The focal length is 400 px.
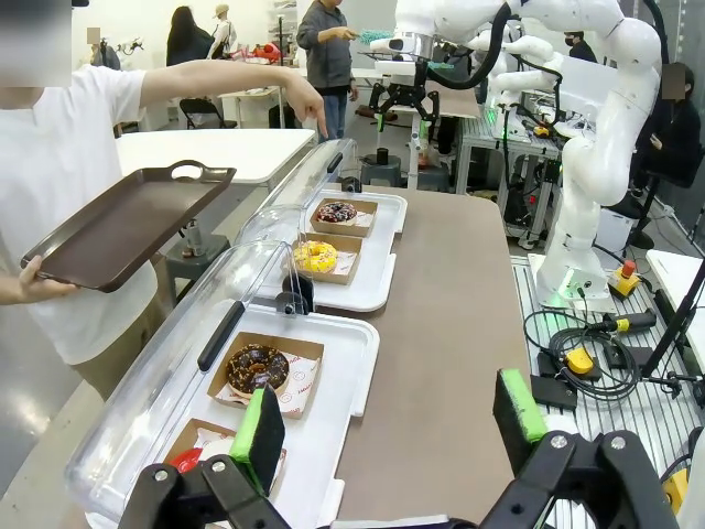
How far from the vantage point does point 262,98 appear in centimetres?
423.3

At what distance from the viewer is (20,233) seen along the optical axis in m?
0.514

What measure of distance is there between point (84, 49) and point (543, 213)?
15.632ft

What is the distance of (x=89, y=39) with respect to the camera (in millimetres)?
3159

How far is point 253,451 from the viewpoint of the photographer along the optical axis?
0.402 feet

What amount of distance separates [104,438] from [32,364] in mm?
2021

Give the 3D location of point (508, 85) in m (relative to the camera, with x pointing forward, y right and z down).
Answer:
(2.112, 0.951, -1.117)

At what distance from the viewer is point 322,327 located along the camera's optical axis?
649mm

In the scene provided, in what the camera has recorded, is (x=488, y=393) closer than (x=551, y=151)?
Yes

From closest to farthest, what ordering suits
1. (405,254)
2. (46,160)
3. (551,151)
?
(46,160) → (405,254) → (551,151)

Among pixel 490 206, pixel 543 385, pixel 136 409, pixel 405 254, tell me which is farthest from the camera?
pixel 490 206

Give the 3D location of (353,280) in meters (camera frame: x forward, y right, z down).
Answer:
(0.769, 0.003, 0.020)

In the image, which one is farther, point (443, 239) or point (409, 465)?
point (443, 239)

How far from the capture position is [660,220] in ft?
9.481

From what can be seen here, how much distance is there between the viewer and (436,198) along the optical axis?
108.2cm

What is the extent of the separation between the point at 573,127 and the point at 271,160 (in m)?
1.911

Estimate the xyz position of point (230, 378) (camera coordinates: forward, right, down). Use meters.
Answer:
(0.546, -0.175, 0.157)

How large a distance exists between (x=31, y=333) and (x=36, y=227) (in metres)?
1.901

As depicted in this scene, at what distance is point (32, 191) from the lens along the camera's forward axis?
0.510m

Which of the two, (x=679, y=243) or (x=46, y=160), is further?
(x=679, y=243)

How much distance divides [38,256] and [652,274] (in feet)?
10.374

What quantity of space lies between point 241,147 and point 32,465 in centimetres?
167.3

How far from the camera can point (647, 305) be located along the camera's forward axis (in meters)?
0.890
